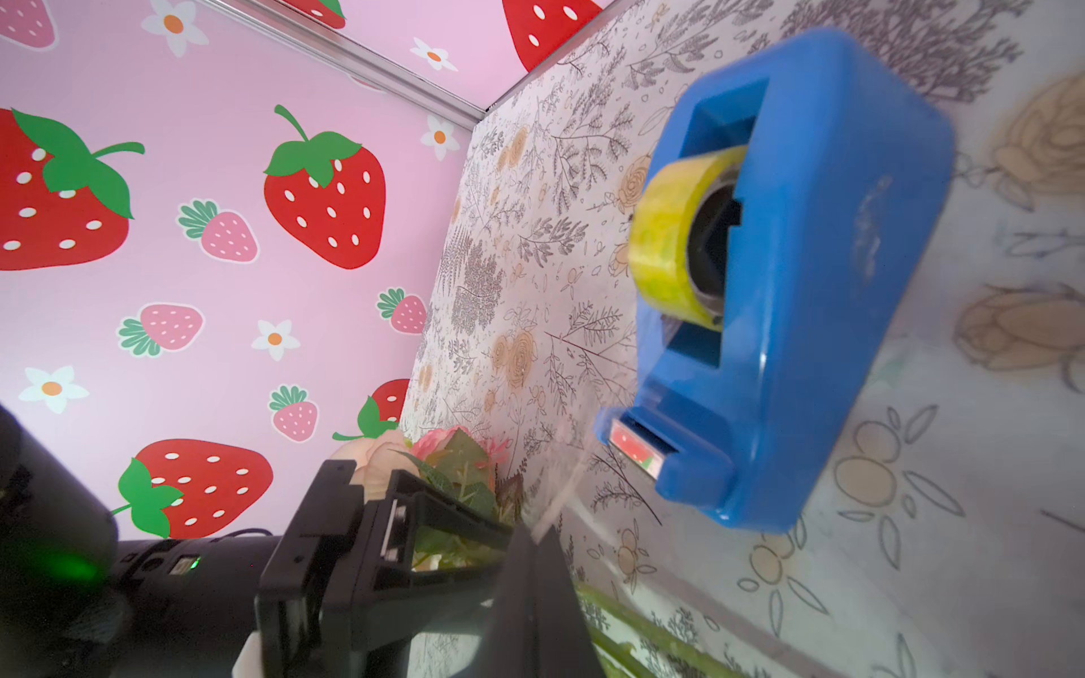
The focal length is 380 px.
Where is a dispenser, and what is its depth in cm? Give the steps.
Location: (821, 294)
Opposite edges: (635, 211), (887, 327)
Size in pixels = √((887 − 635)² + (327 − 211)²) = 277 px
Real size ≈ 7.0 cm
Distance from the camera = focal length × real size ÷ size in pixels = 380 × 7.0 ÷ 277 = 9.6 cm
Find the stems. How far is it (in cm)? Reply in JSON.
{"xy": [659, 634], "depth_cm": 14.1}
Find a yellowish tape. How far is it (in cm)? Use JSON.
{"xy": [675, 235], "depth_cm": 9.1}
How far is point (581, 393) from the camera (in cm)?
21.4
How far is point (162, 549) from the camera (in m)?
0.135
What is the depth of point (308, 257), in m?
0.593
